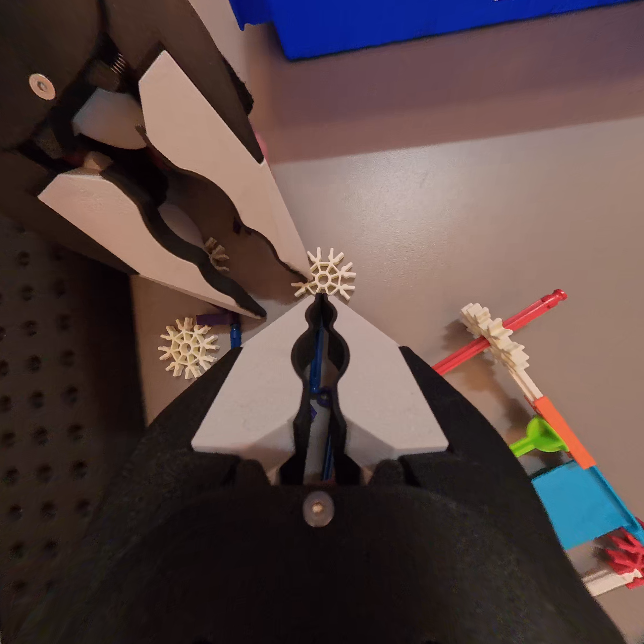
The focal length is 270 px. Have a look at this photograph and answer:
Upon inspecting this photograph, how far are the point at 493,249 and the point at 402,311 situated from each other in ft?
0.20

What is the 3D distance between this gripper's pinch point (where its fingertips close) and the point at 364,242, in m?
0.04

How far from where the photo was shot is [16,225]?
0.17 m

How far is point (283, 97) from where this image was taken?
17.1 cm

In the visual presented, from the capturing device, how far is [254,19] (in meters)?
0.14

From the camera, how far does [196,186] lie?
0.577 ft

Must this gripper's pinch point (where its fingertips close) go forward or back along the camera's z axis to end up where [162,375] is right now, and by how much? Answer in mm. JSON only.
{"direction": "forward", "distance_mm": 21}

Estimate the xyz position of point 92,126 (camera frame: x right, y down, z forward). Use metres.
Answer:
(-0.087, -0.074, 0.102)

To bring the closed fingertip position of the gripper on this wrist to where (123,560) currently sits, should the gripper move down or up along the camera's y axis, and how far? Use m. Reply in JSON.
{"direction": "down", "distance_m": 0.053}

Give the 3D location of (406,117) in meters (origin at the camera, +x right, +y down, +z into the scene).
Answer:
(0.050, -0.122, 0.161)

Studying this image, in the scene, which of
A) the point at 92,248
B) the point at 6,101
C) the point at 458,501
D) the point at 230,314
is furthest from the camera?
the point at 230,314

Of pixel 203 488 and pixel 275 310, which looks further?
pixel 275 310

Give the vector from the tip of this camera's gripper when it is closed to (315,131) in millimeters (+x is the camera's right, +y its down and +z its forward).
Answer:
(-5, -103, 15)

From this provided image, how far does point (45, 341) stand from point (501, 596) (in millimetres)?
229

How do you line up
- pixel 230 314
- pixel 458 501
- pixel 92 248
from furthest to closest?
pixel 230 314 > pixel 92 248 > pixel 458 501

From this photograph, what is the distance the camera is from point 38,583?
156mm

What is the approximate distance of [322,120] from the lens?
16.7 centimetres

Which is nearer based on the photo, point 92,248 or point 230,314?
point 92,248

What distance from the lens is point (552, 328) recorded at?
14.6cm

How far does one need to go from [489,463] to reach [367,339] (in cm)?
5.0

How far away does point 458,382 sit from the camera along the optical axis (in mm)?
152

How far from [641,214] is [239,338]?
231 mm

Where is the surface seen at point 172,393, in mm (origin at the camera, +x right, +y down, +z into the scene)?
(-95, 46, 172)

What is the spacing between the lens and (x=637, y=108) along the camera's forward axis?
0.475ft

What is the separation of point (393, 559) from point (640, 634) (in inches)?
8.25

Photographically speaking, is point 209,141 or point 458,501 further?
point 209,141

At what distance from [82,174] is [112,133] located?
2.2 centimetres
